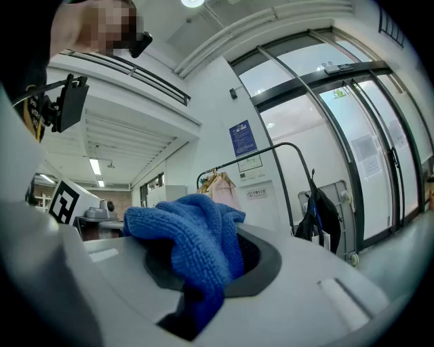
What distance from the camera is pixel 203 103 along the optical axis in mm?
1855

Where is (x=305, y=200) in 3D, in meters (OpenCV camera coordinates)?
(1.095, 0.353, 1.004)

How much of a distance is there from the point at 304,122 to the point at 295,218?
1.318 metres

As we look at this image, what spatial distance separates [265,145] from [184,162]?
150.6cm

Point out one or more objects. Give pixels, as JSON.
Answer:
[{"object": "blue cloth", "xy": [196, 237]}]

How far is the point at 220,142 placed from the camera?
1.505 metres

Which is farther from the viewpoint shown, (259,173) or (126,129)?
(126,129)

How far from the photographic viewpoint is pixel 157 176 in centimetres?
321.8

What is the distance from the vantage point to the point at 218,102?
160.6 centimetres

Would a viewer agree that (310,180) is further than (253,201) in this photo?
No

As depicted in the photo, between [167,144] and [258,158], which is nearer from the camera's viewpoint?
[258,158]

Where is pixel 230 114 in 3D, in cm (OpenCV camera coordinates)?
(21.8, -87.8, 143.5)

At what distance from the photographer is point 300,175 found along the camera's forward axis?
1.097 m

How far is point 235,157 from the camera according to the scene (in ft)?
4.367

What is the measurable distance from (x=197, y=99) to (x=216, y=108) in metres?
0.766

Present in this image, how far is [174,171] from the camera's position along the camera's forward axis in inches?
87.70

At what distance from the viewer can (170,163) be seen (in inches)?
92.78

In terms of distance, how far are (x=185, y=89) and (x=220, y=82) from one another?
1.275 m
